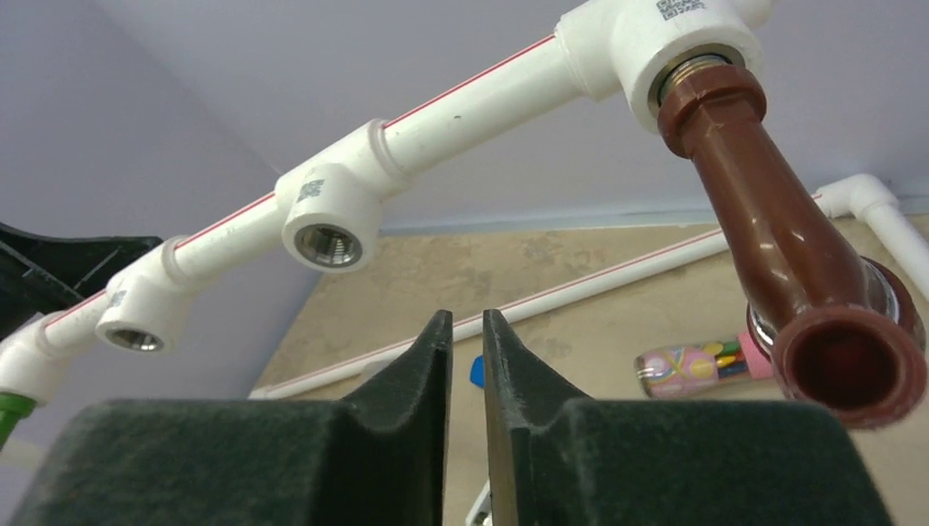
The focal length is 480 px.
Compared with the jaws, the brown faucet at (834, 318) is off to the right.
